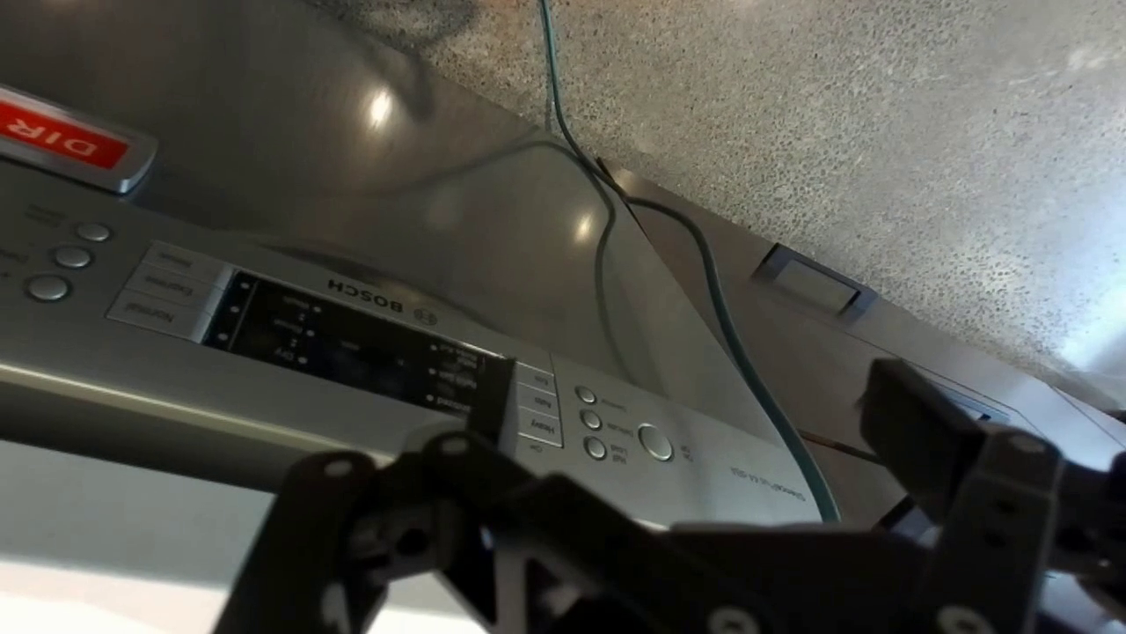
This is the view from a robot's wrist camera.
Between the dark display at pixel (344,344) and the large round power button at pixel (655,441), the greater distance from the camera belongs to the large round power button.
The Euclidean distance from the dark display at pixel (344,344) to the large round power button at pixel (655,441) measures 161 millimetres.
